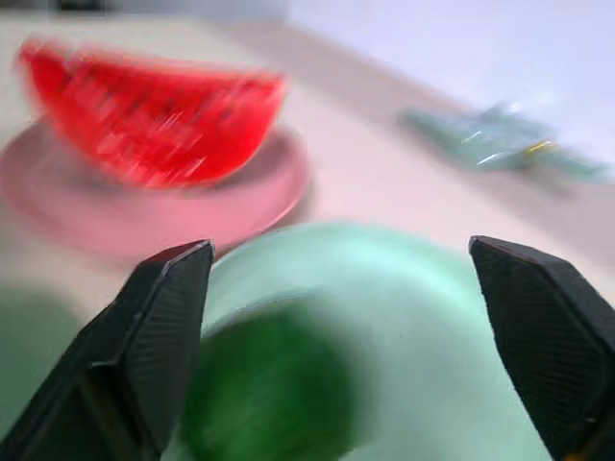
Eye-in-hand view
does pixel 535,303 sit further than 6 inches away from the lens no
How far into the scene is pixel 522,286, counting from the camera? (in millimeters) 77 millimeters
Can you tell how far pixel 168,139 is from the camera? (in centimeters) 26.4 centimeters
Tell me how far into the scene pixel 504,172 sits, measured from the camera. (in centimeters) 39.5 centimeters
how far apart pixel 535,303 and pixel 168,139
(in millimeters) 249 millimeters
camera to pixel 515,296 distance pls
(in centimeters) 8.0 centimeters
